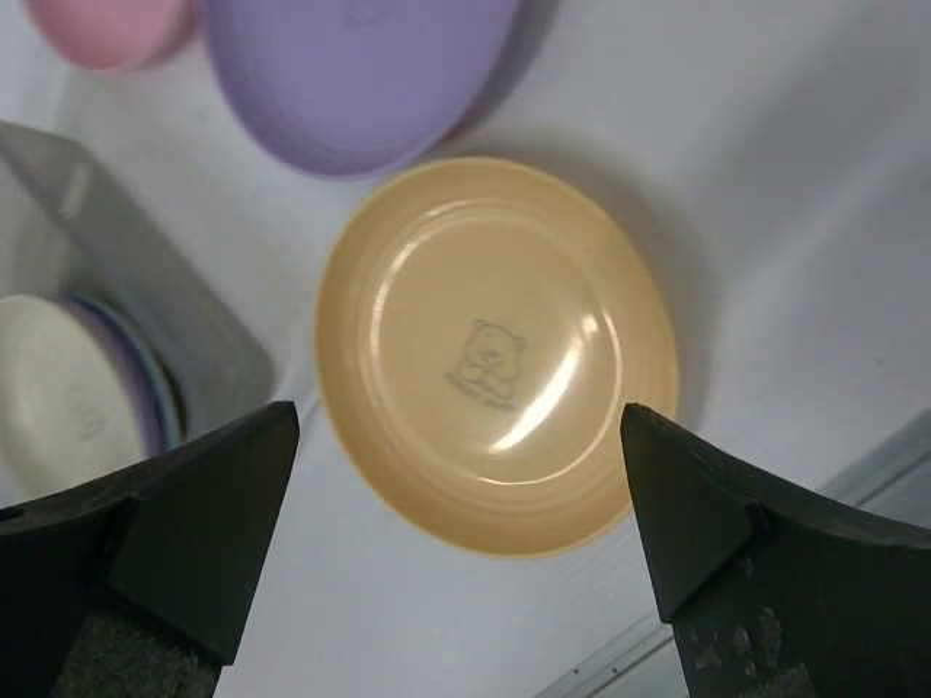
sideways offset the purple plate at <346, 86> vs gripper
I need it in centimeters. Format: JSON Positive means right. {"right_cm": -6.7}
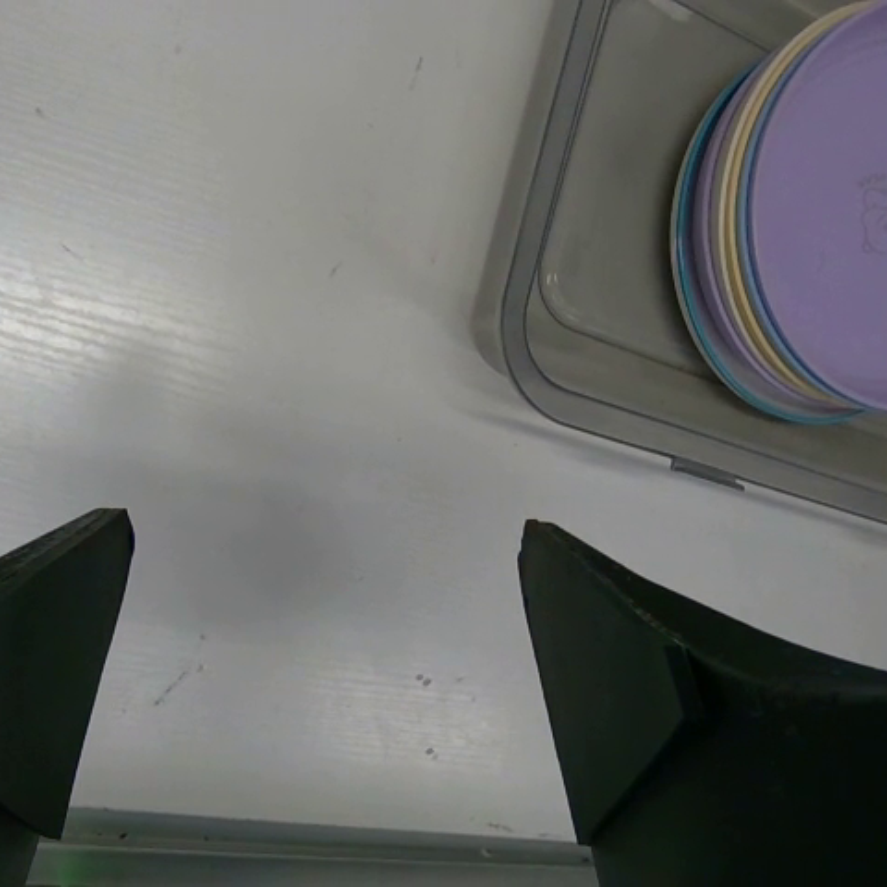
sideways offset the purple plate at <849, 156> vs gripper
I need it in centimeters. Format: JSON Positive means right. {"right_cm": 25.2}
